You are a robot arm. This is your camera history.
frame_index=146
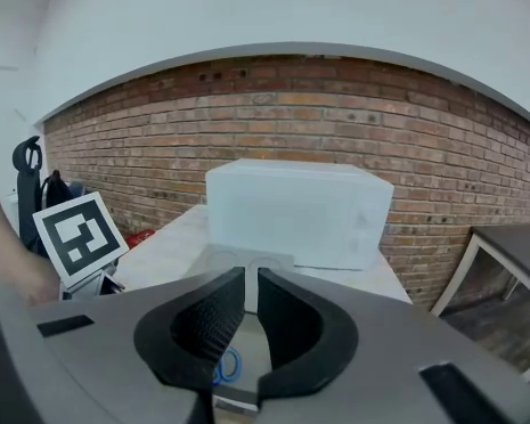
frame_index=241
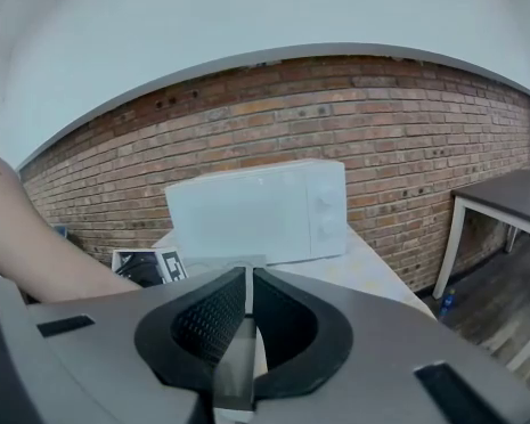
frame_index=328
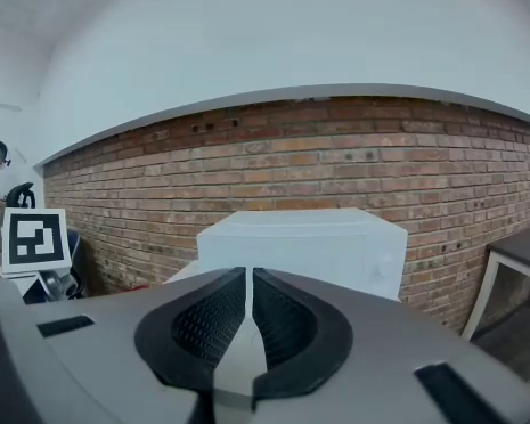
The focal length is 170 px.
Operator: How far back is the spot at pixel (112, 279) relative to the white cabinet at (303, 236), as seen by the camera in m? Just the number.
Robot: 0.629
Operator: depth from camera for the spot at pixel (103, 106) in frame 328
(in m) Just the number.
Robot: 0.607
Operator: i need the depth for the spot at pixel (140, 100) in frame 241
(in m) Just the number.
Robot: 0.631
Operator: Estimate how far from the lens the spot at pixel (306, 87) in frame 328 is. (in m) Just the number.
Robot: 0.482
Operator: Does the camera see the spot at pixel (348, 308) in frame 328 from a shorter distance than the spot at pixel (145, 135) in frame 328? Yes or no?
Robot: Yes.
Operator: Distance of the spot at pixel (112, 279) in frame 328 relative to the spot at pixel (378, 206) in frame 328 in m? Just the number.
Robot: 1.652
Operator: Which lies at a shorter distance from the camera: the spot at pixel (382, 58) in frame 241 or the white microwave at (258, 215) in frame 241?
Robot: white microwave at (258, 215) in frame 241
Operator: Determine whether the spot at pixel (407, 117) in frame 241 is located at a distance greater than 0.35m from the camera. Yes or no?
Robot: Yes.
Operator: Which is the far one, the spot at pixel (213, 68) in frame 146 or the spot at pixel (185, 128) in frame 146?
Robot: spot at pixel (185, 128) in frame 146
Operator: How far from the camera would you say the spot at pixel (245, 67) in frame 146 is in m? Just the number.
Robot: 0.563
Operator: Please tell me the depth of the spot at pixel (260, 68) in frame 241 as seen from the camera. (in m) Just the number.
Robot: 0.579
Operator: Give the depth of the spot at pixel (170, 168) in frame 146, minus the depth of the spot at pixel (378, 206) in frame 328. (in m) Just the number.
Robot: 0.175
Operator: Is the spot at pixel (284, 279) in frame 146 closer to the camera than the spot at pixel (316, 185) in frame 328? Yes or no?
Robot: Yes.
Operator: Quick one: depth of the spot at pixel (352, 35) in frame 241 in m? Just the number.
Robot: 0.401
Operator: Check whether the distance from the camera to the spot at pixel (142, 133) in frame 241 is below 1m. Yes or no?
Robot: Yes.
